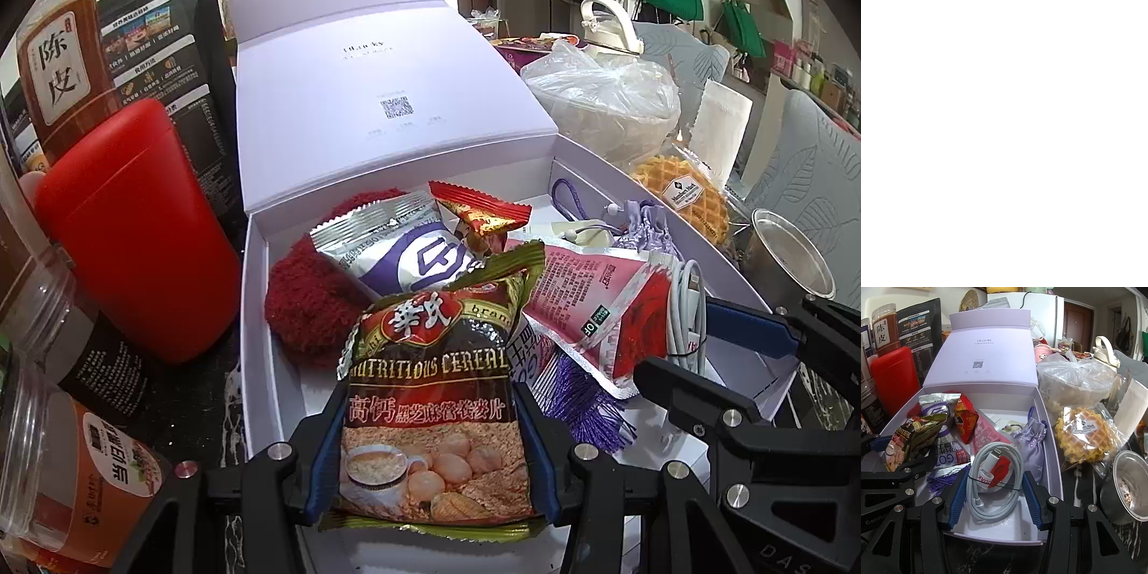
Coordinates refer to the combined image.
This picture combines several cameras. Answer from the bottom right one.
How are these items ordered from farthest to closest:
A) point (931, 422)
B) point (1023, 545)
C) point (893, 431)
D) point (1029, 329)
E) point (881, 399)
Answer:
point (1029, 329) → point (881, 399) → point (893, 431) → point (931, 422) → point (1023, 545)

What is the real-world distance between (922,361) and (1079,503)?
0.417m

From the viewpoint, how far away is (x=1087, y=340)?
2.439 meters

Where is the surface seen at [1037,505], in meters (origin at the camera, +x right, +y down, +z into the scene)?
(0.021, 0.045, 0.073)

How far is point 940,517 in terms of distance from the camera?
0.195ft

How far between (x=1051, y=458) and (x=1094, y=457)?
7.9cm

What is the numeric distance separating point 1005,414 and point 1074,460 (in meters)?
0.143

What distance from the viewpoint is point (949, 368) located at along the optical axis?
238 millimetres

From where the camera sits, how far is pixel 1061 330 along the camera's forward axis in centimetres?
65.2

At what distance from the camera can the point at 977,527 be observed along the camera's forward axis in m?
0.112

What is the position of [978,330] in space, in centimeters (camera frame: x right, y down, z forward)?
(-6.3, -26.7, 28.6)

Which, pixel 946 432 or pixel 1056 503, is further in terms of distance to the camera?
pixel 946 432

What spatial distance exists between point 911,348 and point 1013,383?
274 mm

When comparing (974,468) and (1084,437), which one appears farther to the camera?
(1084,437)

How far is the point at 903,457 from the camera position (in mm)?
113

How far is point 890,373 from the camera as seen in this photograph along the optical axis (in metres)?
0.171

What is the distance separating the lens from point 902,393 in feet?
0.694
